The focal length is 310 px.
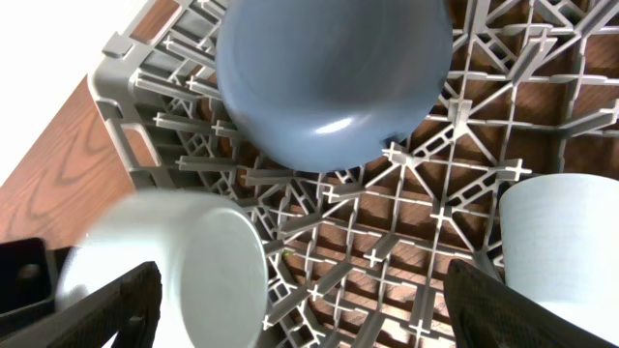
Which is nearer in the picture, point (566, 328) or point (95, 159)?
point (566, 328)

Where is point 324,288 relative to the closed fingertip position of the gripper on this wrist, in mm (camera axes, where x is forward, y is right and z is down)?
(161, 15, 60)

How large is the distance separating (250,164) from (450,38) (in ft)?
0.764

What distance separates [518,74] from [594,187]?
9.7 cm

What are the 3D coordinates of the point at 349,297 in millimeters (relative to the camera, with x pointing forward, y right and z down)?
(312, 43, 125)

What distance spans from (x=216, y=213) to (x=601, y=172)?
27.5 cm

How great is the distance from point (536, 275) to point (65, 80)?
0.635m

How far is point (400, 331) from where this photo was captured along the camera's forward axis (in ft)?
0.963

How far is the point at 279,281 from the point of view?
33.4 cm

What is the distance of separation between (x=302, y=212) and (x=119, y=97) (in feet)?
0.810

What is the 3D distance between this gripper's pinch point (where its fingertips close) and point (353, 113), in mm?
145

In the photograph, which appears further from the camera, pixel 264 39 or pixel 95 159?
pixel 95 159

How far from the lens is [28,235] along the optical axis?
568 millimetres

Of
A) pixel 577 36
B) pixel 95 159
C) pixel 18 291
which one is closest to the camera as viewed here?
pixel 18 291

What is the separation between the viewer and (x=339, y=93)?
0.215 m

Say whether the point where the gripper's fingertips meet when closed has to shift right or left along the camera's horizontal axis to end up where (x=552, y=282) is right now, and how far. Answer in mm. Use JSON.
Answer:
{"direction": "right", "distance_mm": 131}

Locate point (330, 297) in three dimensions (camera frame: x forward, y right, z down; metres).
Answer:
(0.315, 0.024, 0.126)

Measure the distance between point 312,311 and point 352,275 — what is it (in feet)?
0.206

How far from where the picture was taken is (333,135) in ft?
0.733

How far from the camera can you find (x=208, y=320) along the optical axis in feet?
0.473

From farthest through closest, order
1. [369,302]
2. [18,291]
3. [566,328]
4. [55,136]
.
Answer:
1. [55,136]
2. [369,302]
3. [18,291]
4. [566,328]

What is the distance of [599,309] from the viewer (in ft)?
0.501

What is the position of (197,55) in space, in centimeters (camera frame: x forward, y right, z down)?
(33.2, -11.5, -12.4)

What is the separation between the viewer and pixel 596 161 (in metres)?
0.232

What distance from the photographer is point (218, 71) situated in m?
0.266

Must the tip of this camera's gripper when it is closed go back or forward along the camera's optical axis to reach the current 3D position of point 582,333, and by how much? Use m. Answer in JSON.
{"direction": "back", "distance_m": 0.035}

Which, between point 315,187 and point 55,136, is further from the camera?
point 55,136
